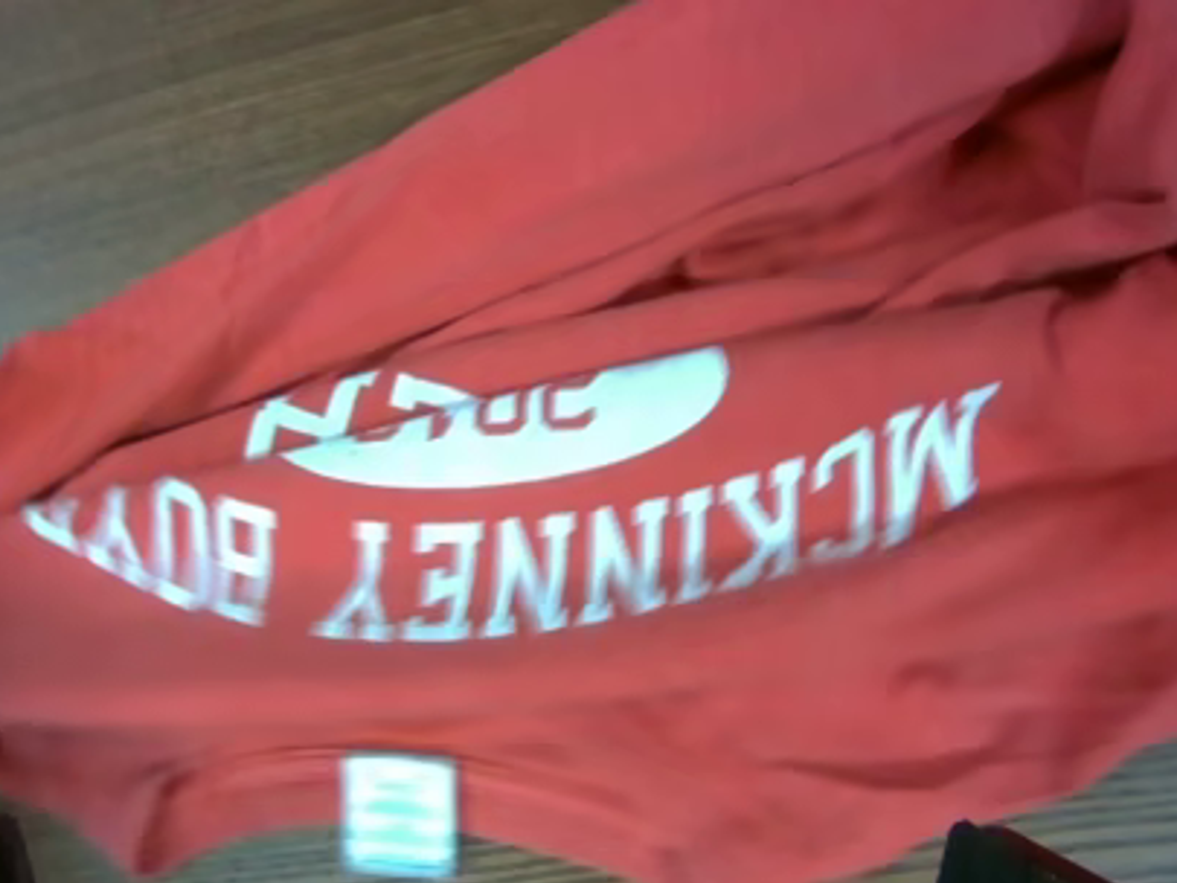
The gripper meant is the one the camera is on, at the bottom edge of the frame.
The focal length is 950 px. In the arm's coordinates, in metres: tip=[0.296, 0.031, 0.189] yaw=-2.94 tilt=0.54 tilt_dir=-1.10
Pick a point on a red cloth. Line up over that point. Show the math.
Red cloth: at (925, 492)
Going straight down, the gripper lands at: (608, 695)
Offset right in the picture ≈ 0.090 m
Offset up in the picture ≈ 0.060 m
Picture right, in the arm's axes = (cos(yaw), sin(yaw)) = (cos(-2.94), sin(-2.94)) = (-0.980, -0.200)
Picture up, in the arm's axes = (-sin(yaw), cos(yaw)) = (0.200, -0.980)
Move = offset right · picture right + offset up · picture up = 0.090 · (-0.980, -0.200) + 0.060 · (0.200, -0.980) = (-0.076, -0.077) m
New position = tip + move = (0.296, 0.031) + (-0.076, -0.077) = (0.220, -0.046) m
Distance to move = √((-0.076)² + (-0.077)²) = 0.108 m
Already lined up (within 0.02 m)? 0.108 ≥ 0.02, so no
